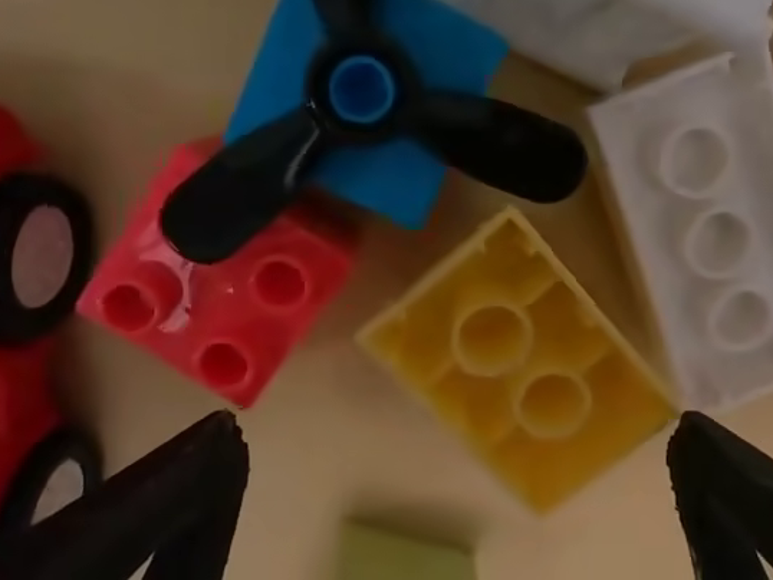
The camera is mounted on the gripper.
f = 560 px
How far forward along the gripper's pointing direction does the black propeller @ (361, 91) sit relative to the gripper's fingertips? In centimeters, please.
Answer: 1.1
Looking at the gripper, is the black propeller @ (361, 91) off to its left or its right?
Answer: left
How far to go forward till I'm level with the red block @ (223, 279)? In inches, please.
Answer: 0.3
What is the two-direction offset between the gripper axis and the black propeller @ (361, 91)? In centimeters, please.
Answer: left by 1.3 and up by 5.7
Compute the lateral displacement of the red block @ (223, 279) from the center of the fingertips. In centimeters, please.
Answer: left by 3.6
